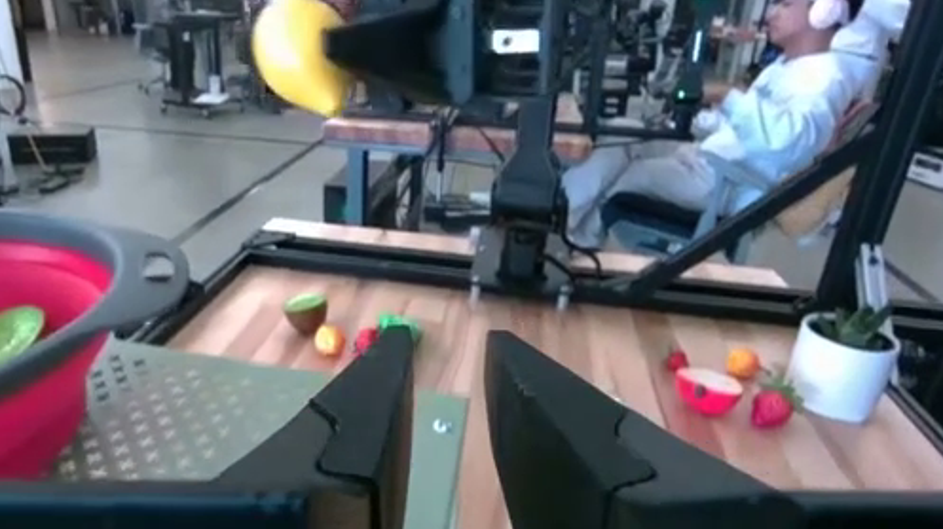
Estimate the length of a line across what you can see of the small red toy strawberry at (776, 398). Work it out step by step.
Actual span ≈ 4.3 cm
Endpoints: (776, 380), (776, 427)
Apparent span = 427 - 380 = 47 px
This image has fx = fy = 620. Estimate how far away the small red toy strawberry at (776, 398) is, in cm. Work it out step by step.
Distance from the camera = focal length * actual span / apparent span = 620 * 4.3 / 47 = 56.7 cm
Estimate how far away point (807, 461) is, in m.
0.506
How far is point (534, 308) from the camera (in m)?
0.753
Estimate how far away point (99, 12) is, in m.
5.455
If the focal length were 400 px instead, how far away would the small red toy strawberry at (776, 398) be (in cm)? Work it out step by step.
Distance from the camera = focal length * actual span / apparent span = 400 * 4.3 / 47 = 36.6 cm
